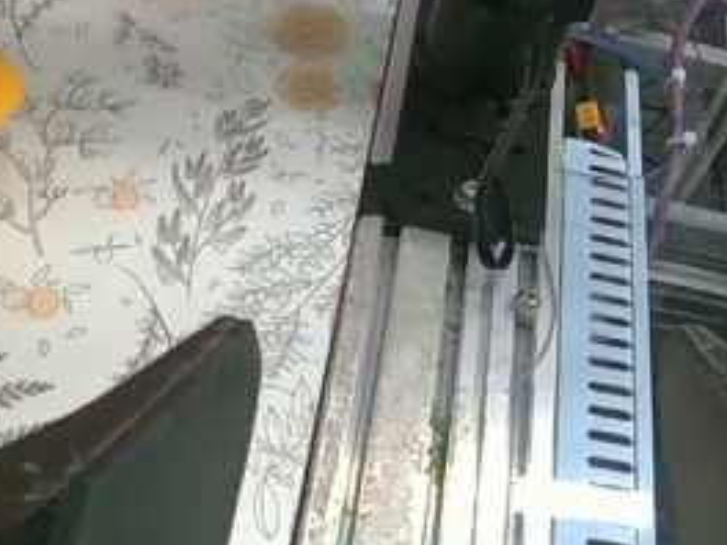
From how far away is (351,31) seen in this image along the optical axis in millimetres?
531

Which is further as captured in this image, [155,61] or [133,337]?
[155,61]

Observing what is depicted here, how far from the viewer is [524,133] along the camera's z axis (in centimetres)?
49.3

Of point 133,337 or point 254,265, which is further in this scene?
point 254,265

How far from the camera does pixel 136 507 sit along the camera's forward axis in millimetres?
105

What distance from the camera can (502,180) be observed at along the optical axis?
0.474 metres

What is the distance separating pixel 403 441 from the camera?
1.322 ft

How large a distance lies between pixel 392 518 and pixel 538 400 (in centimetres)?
7.8

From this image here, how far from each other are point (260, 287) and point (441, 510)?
114 millimetres

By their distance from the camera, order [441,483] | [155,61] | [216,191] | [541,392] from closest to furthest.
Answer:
[441,483], [541,392], [216,191], [155,61]

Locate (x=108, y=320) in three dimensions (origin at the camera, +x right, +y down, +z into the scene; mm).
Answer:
(-94, 18, 414)

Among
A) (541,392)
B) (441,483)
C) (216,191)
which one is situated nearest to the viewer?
(441,483)

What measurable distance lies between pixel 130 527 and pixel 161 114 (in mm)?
392

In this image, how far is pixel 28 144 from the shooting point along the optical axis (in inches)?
18.01

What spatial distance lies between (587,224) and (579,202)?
0.013 meters

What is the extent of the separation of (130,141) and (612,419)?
23.3 cm

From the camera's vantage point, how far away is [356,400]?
41.0 centimetres

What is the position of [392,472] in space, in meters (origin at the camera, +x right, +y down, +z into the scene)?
(0.011, 0.072, 0.395)

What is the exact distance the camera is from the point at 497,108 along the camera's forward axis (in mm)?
494

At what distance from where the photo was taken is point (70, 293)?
419 mm

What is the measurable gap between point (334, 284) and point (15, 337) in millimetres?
121

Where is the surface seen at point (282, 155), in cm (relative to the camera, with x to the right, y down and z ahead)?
(-3.5, -5.2, 47.5)
